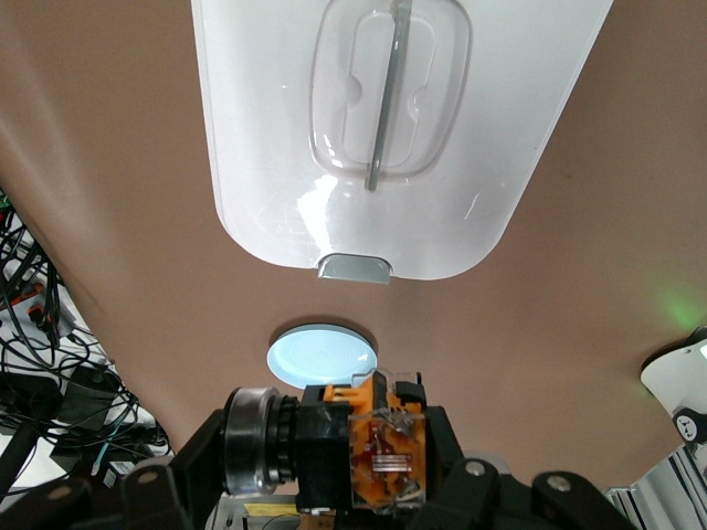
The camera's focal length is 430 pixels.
- camera proximity the surface at [308, 43] vs the surface at [524, 454]: The surface at [308, 43]
- nearer the camera, the surface at [210, 276] or the surface at [570, 67]: The surface at [570, 67]
- d(the surface at [570, 67], the surface at [38, 264]): 68.9 cm
